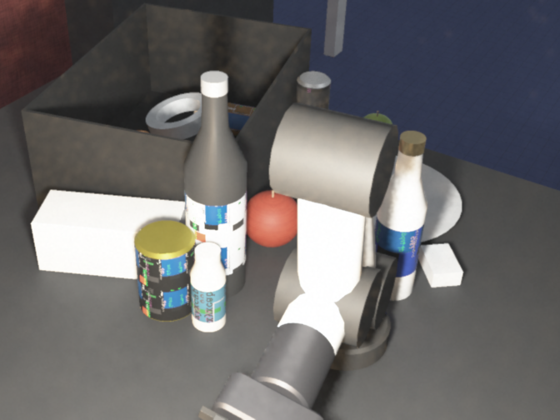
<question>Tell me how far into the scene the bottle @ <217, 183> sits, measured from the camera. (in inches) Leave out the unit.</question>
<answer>37</answer>
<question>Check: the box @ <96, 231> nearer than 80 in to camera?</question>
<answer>Yep</answer>
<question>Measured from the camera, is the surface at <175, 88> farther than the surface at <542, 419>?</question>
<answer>Yep</answer>
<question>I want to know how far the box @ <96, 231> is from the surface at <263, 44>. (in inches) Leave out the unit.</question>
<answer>20</answer>
